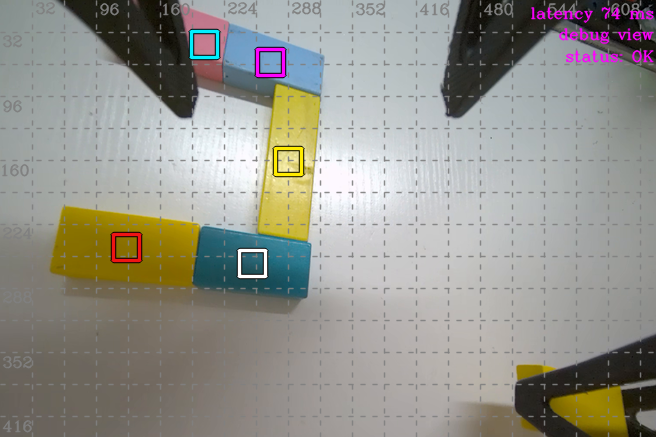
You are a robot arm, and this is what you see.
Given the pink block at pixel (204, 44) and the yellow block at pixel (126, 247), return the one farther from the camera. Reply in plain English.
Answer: Measured from the camera, the farther of the pink block at pixel (204, 44) and the yellow block at pixel (126, 247) is the pink block.
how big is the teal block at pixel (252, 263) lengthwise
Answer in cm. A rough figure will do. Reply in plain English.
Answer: Physically, the teal block at pixel (252, 263) is about 6 centimetres in length.
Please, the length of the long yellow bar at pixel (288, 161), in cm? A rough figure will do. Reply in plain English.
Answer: The estimated length of the long yellow bar at pixel (288, 161) is 9 centimetres.
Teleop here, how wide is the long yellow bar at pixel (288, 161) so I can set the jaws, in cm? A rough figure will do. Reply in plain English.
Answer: The long yellow bar at pixel (288, 161) is roughly 3 centimetres across.
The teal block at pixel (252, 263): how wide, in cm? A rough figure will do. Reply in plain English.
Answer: The physical width of the teal block at pixel (252, 263) comes out to 3 centimetres.
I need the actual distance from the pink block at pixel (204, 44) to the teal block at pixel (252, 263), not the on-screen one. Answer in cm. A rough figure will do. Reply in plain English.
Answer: The vector from the pink block at pixel (204, 44) to the teal block at pixel (252, 263) has a length of 12 centimetres.
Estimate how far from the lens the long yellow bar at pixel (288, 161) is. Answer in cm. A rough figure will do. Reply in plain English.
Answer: Relative to the camera, the long yellow bar at pixel (288, 161) sits at a depth of 17 centimetres.
